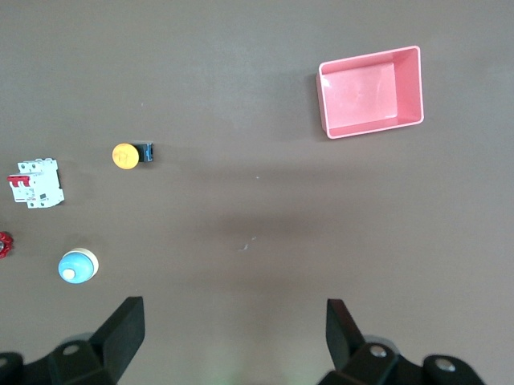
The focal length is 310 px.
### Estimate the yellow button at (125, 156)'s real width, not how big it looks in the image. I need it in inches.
1.5 inches

